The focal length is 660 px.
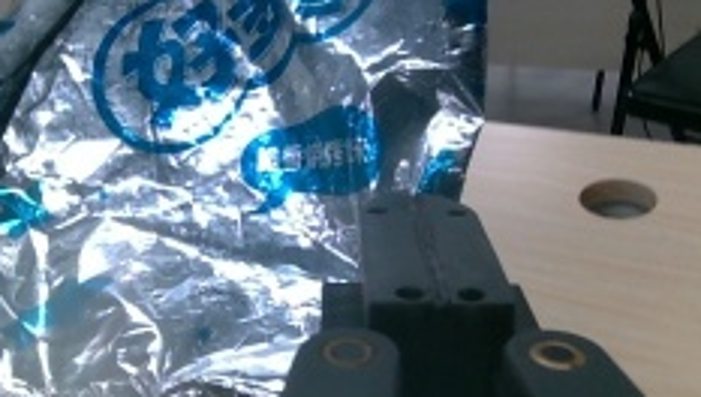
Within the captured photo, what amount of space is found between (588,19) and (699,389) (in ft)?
4.64

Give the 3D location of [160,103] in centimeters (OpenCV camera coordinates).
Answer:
(-4.4, -2.2, 15.3)

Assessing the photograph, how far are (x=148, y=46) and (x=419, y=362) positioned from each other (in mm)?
112

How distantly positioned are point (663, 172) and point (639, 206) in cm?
3.2

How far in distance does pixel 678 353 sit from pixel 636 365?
2.2cm

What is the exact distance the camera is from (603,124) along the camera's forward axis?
1.83 metres

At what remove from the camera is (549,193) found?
461mm

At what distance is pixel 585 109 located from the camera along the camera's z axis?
1933 mm

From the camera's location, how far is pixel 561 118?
1.92 m

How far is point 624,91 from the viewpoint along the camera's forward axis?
3.719ft

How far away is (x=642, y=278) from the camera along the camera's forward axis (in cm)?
37.3

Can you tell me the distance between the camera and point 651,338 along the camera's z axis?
13.18 inches

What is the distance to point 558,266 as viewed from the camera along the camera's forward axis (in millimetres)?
394

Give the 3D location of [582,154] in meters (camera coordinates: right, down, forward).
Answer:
(0.177, -0.033, 0.497)

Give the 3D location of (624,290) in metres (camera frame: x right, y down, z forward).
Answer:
(0.155, 0.052, 0.368)

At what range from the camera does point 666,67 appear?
1130 mm
